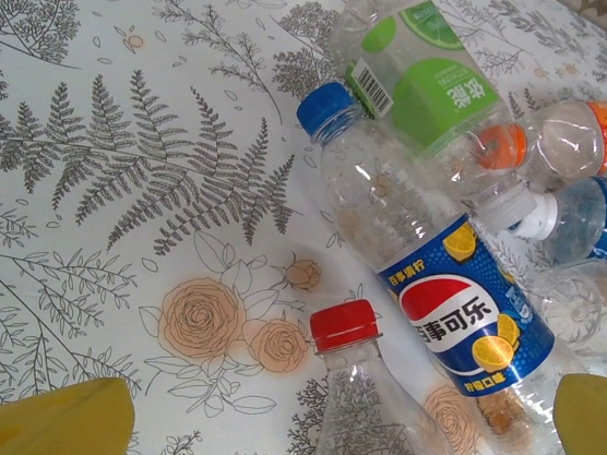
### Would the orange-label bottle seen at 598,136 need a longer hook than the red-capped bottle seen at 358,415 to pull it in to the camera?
yes

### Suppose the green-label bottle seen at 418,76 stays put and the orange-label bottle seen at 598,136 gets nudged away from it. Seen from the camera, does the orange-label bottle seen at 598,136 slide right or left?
right

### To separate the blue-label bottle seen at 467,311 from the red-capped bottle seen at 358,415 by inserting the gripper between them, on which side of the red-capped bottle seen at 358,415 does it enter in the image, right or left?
right

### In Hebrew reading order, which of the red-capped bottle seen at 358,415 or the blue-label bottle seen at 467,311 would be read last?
the red-capped bottle

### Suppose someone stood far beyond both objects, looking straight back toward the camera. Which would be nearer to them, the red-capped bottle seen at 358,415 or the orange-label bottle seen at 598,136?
the orange-label bottle

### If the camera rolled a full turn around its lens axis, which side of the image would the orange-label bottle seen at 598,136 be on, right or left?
right

